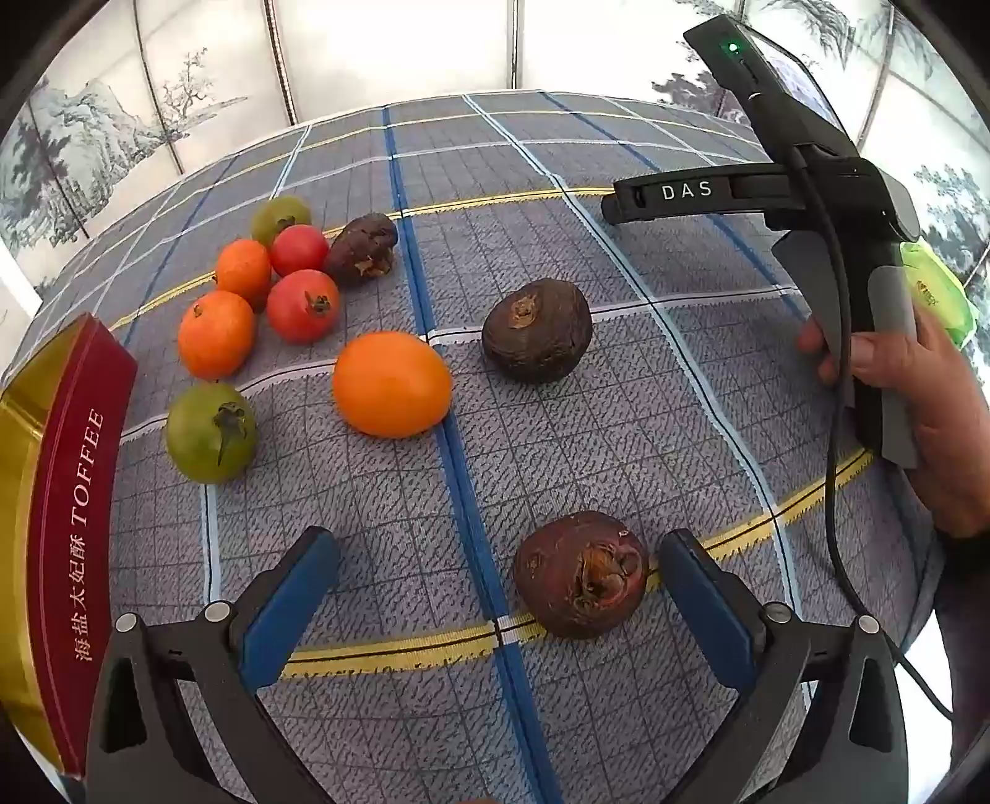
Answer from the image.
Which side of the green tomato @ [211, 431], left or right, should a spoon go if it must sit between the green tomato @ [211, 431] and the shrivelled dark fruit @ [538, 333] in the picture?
Right
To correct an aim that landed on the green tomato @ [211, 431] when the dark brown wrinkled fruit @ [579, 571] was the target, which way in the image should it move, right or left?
Right
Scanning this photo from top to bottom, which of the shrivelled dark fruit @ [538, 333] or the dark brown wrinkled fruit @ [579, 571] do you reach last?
The dark brown wrinkled fruit
